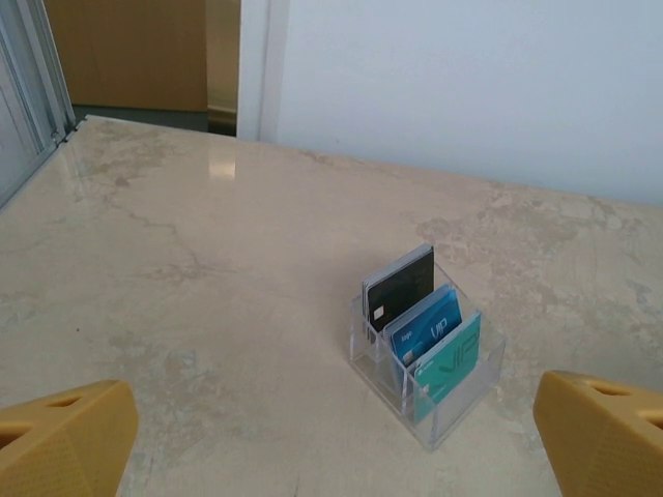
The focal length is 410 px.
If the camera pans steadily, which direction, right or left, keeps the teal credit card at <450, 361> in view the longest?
right
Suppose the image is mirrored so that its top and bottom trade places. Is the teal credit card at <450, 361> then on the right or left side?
right
